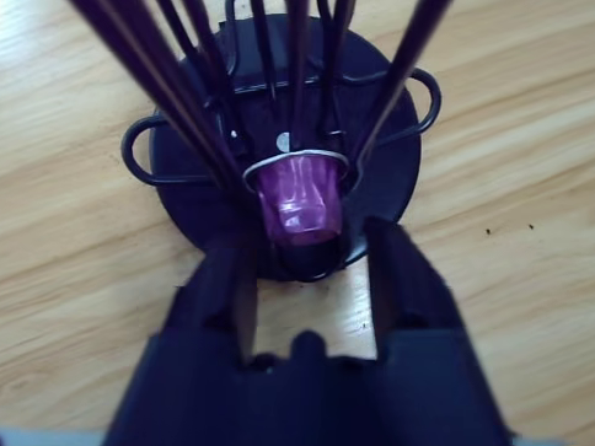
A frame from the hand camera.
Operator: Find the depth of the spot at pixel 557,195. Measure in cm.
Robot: Approx. 15.7 centimetres
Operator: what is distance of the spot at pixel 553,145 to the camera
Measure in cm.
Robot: Approx. 16.0 centimetres
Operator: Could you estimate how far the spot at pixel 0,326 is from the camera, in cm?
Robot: Approx. 15.0 centimetres
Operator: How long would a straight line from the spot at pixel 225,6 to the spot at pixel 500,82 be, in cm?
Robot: Approx. 12.5 centimetres
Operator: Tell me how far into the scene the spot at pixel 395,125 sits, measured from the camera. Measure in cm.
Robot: Approx. 15.6 centimetres
